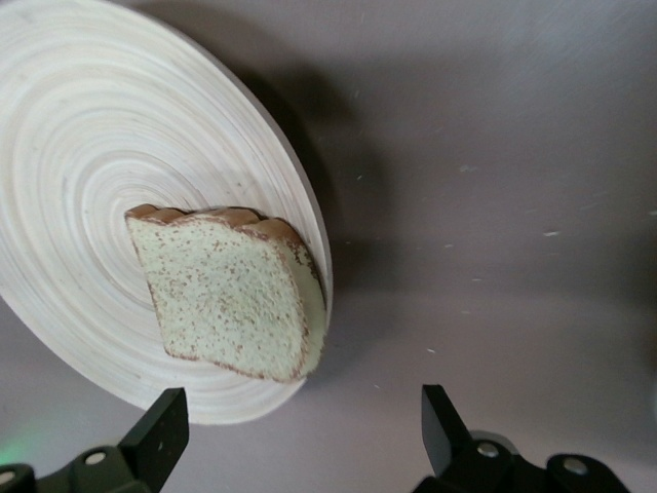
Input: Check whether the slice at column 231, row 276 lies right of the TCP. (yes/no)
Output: No
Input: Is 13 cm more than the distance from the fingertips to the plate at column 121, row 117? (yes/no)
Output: No
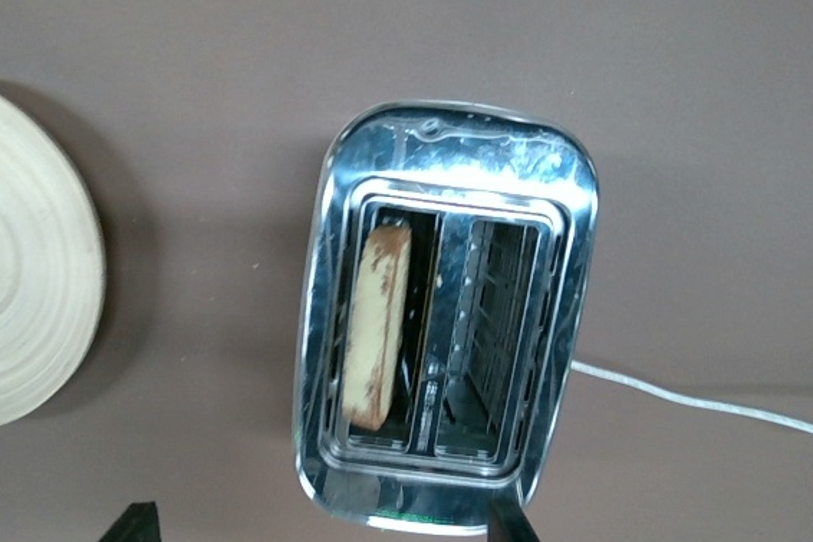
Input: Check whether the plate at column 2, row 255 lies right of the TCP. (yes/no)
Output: No
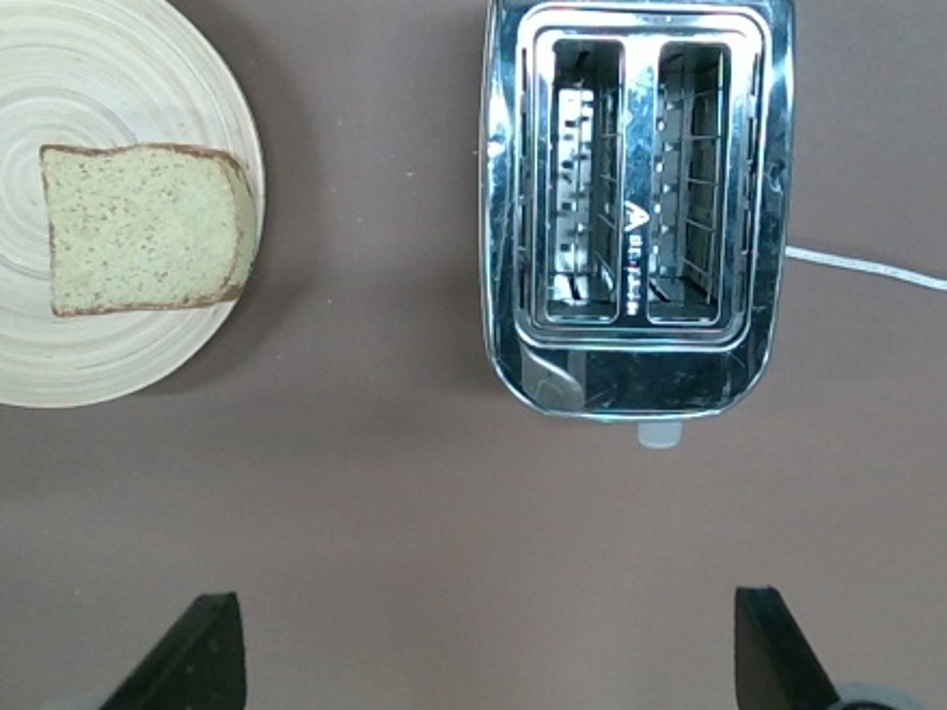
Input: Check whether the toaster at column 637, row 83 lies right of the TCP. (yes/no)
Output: Yes
